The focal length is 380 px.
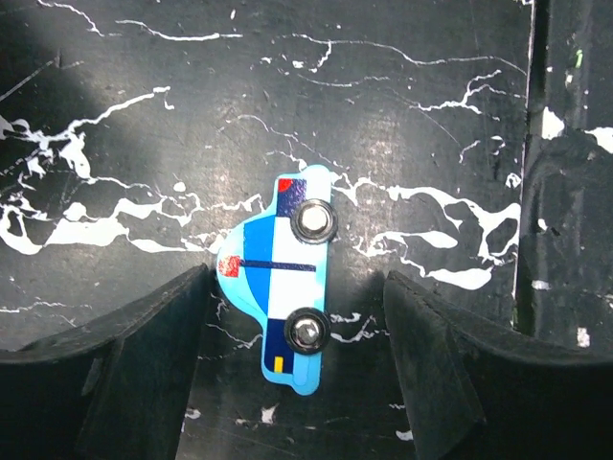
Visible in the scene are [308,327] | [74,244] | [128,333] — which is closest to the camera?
[128,333]

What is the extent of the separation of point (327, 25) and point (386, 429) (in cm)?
17.3

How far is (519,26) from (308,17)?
9.6 centimetres

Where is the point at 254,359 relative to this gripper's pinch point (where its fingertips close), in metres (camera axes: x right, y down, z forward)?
(-0.016, 0.032, 0.001)

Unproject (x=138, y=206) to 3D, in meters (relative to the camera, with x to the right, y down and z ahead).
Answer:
(-0.066, -0.011, 0.153)

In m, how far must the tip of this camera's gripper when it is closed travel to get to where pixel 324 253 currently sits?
0.022

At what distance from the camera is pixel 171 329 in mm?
104

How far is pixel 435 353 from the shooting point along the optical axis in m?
0.091

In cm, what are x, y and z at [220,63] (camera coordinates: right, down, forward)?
(-3.4, -7.2, 16.0)

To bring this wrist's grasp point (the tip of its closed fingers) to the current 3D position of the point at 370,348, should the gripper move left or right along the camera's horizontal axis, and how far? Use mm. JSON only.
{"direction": "right", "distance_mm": 31}

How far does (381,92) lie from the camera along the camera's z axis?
0.163 m

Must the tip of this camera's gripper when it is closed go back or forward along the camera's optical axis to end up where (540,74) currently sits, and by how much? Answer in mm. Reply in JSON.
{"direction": "forward", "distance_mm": 19}

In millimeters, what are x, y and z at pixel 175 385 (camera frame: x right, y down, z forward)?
(-36, 44, 108)

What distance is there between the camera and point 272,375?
0.432 ft

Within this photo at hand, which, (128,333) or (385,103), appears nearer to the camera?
(128,333)

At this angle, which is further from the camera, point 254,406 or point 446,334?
point 254,406

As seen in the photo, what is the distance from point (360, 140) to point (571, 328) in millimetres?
121

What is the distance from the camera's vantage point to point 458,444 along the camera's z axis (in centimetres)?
7.9

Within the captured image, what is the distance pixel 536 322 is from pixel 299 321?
0.346ft

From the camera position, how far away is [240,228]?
138mm

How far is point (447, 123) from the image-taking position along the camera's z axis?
0.163 metres

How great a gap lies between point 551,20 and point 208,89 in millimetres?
160

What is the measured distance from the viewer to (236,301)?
5.36 inches

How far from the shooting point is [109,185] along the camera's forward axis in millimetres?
154

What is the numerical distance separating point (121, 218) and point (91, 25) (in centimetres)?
8.5

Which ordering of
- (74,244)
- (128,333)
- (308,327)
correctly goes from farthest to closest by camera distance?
1. (74,244)
2. (308,327)
3. (128,333)

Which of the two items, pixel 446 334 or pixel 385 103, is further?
pixel 385 103
